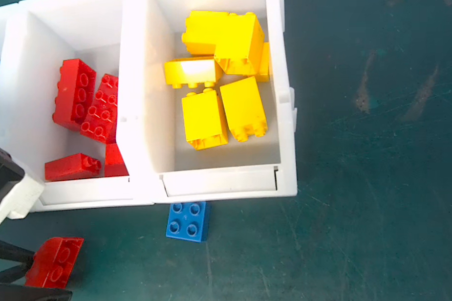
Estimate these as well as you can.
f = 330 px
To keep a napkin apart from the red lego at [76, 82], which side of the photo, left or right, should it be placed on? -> right
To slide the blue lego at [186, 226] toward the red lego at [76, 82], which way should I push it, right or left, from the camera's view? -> left
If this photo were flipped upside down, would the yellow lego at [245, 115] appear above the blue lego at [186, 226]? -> no
